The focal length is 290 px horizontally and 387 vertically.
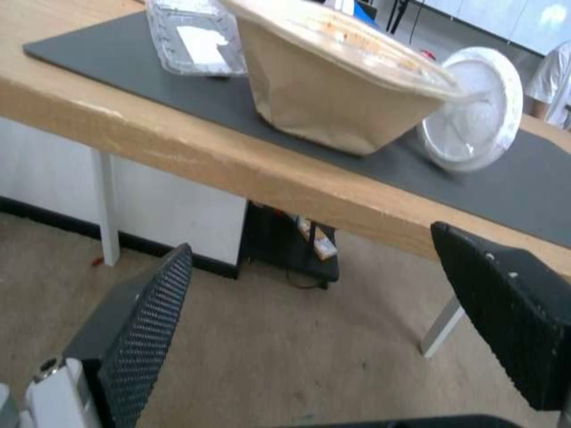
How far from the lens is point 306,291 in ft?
3.853

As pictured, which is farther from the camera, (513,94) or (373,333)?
(373,333)

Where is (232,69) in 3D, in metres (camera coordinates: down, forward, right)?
(-0.109, 0.280, -0.053)

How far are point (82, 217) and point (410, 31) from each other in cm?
272.8

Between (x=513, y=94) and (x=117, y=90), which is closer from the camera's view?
(x=117, y=90)

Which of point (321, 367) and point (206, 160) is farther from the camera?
point (321, 367)

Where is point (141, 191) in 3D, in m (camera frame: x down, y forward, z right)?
(-0.069, 0.947, -0.478)

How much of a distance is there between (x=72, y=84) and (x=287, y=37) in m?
0.144

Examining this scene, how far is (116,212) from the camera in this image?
3.224 feet

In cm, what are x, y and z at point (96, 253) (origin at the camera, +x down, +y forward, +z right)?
(8.9, 99.3, -66.1)

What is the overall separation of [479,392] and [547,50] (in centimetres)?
239.5

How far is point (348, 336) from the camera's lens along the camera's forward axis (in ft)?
3.570

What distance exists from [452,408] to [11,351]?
134.6 cm

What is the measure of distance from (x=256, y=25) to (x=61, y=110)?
0.414 ft

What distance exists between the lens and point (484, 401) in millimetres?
1074

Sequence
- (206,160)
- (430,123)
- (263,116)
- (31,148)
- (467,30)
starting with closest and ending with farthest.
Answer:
(206,160), (263,116), (430,123), (31,148), (467,30)

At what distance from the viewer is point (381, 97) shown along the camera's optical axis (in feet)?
0.615

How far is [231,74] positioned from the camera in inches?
10.70

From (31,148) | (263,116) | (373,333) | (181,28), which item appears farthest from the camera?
(373,333)

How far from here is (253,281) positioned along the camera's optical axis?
112.4 cm

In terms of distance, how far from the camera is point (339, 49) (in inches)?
6.43

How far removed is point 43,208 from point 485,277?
1.267m

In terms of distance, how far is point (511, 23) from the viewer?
2.242m
